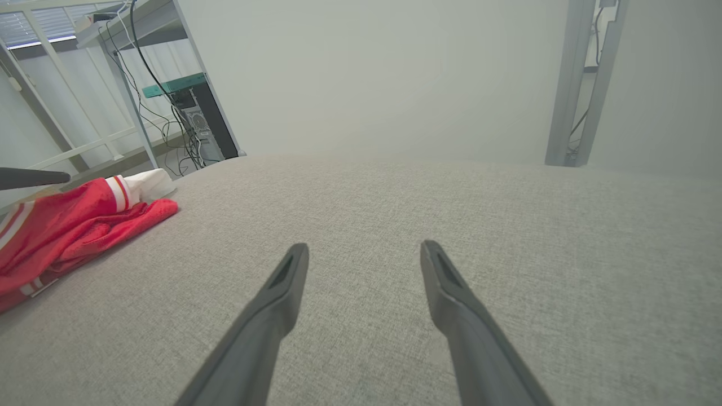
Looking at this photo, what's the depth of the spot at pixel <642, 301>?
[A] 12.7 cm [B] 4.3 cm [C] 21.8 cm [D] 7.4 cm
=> A
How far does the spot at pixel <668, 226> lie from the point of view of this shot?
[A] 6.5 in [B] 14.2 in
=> A
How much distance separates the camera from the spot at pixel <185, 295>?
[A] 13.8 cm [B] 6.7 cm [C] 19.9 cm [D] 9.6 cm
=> C
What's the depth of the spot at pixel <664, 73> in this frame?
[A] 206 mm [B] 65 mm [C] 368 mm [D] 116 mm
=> C
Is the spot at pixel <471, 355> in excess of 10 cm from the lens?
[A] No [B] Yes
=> A
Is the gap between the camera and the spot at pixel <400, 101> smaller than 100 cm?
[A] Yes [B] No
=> A
